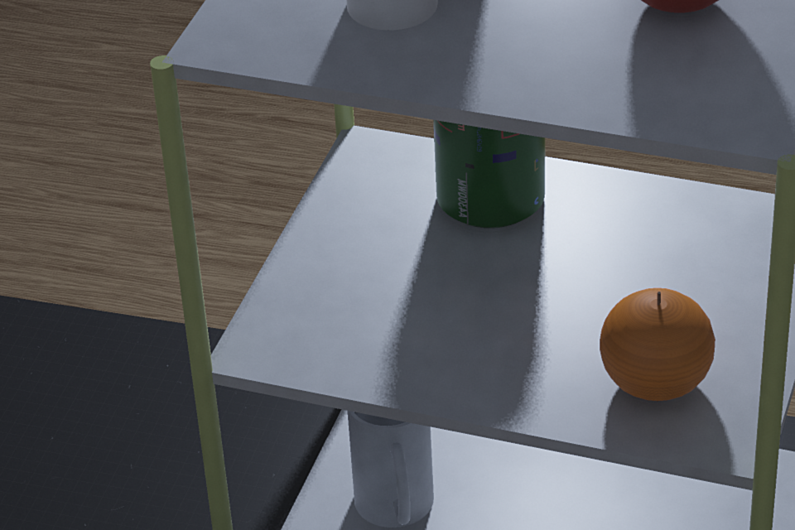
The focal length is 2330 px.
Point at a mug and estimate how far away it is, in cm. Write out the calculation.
Position in the image: (390, 469)
Opposite edges: (352, 470), (432, 466)
Apparent size = √((432 − 352)² + (470 − 466)²) = 80 px
True size ≈ 6.4 cm
Depth = focal length × true size / apparent size = 2330 × 6.4 / 80 = 186.4 cm
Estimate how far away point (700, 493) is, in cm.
192.8
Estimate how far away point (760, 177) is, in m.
3.42
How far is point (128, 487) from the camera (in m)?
1.98
